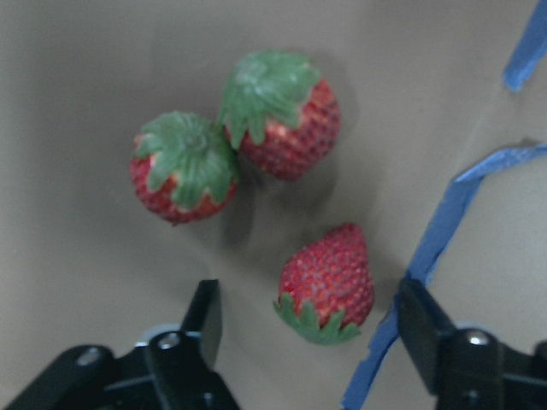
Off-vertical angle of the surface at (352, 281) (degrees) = 42
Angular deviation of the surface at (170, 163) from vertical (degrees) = 59
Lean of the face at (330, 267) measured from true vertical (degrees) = 40
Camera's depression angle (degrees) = 66
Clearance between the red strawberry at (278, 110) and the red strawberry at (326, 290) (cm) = 2.6
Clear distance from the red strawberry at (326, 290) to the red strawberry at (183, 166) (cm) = 2.9
